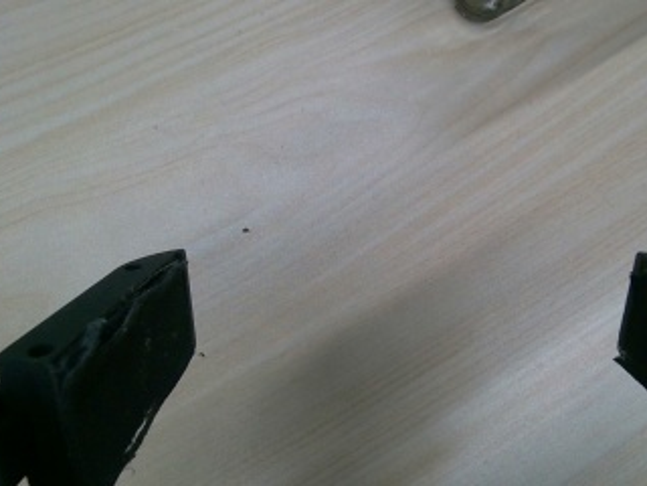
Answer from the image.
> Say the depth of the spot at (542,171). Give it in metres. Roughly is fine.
approx. 0.15 m
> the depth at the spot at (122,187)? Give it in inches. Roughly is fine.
approx. 6 in
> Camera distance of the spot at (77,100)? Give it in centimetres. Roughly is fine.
approx. 17 cm
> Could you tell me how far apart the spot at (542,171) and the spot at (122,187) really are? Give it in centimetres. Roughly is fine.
approx. 15 cm
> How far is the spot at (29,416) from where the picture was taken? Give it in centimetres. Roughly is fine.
approx. 6 cm
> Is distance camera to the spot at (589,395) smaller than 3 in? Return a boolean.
false
